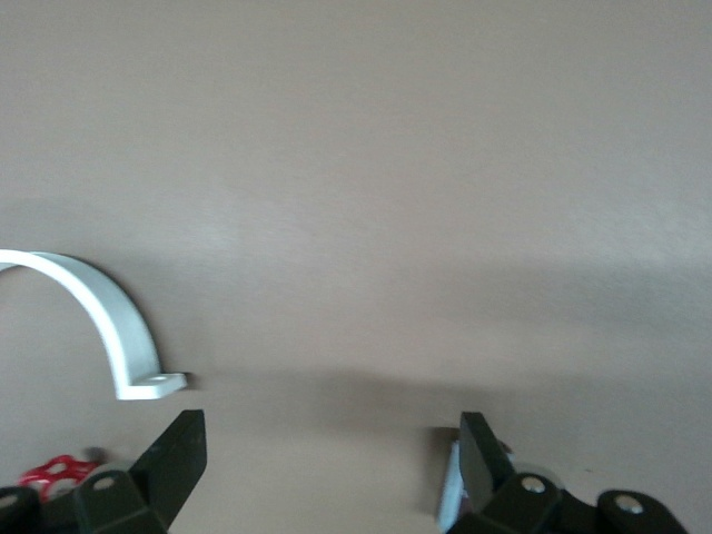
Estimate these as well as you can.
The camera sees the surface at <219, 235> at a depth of 0.248m.
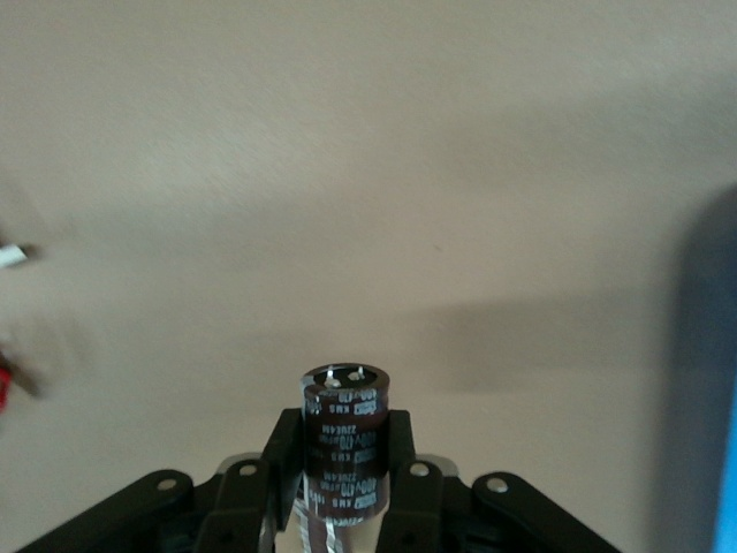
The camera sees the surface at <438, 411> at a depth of 0.240m.
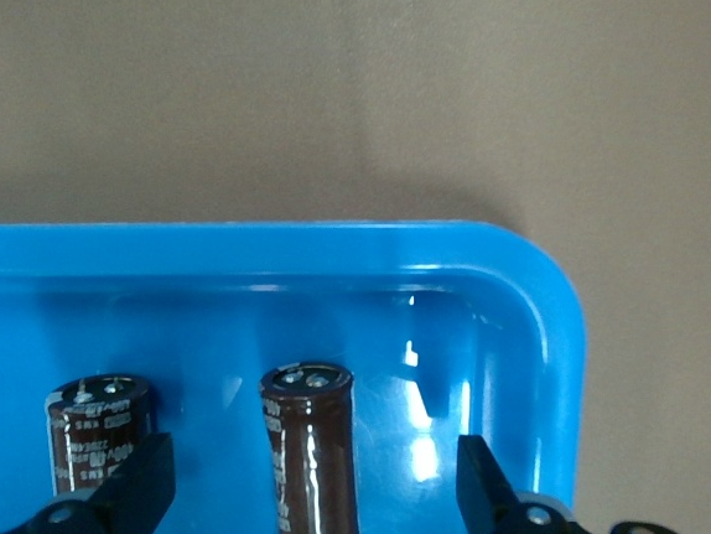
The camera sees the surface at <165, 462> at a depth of 0.141m.
